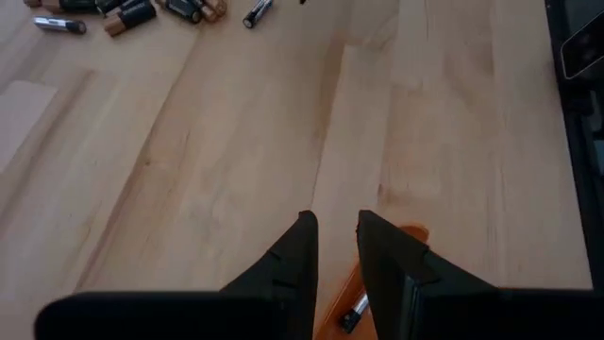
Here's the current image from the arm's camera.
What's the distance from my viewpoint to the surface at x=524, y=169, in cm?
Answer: about 23.8 cm
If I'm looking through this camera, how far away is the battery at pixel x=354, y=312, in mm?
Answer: about 183 mm
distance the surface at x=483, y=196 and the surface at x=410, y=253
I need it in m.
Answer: about 0.191 m
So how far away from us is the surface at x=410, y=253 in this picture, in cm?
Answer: about 7.2 cm
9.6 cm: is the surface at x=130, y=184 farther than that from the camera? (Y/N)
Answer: Y
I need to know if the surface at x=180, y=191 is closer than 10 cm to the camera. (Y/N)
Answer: N
